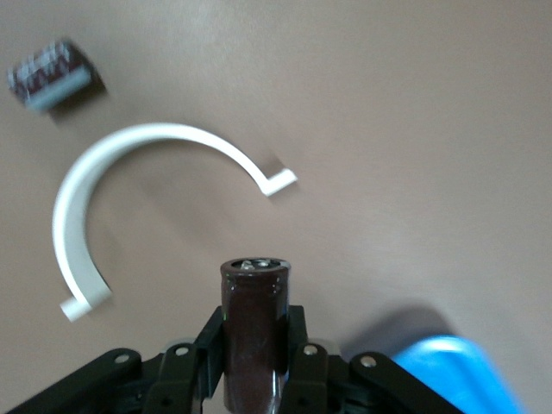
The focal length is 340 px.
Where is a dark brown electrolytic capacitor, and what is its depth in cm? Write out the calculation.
Location: (255, 305)
Endpoints: (225, 335), (286, 335)
Span in pixels = 286 - 225 = 61 px
True span: about 2.4 cm
Distance from the camera = focal length * true span / span in pixels = 340 * 2.4 / 61 = 13.4 cm
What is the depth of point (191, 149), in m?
0.250
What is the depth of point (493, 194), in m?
0.263
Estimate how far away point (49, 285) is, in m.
0.266
